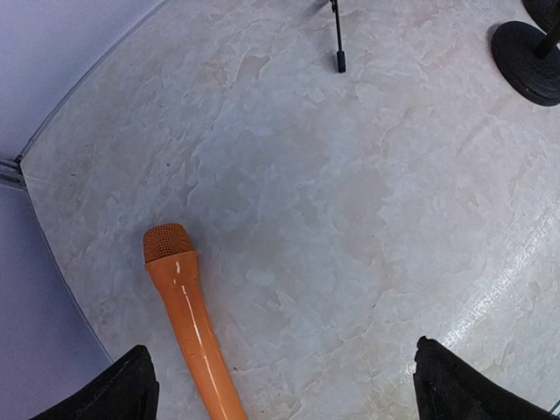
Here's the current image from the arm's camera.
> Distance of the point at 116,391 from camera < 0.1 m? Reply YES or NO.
YES
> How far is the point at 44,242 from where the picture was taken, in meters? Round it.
0.37 m
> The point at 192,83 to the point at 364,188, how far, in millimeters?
214 mm
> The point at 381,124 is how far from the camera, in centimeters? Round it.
27 cm
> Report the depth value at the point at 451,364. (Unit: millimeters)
72 mm
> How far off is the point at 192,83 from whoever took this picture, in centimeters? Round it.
31 cm
